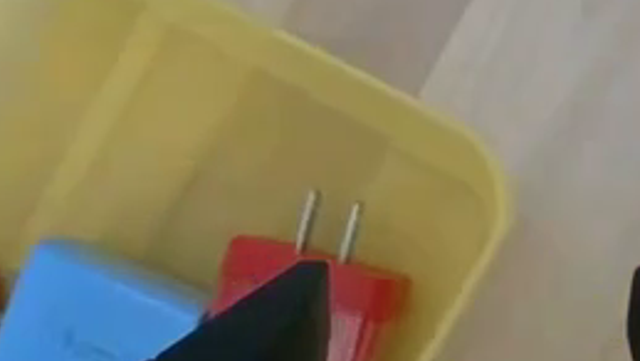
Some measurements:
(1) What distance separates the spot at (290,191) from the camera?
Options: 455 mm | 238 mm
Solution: 238 mm
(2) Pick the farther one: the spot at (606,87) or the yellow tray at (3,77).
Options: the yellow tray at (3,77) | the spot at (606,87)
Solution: the yellow tray at (3,77)
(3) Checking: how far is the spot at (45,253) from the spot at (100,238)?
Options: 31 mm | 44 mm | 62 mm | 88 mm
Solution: 31 mm
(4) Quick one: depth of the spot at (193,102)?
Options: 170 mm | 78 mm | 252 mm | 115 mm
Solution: 252 mm
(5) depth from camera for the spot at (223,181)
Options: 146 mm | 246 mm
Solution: 246 mm
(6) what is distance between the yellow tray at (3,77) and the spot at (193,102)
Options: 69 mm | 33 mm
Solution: 69 mm
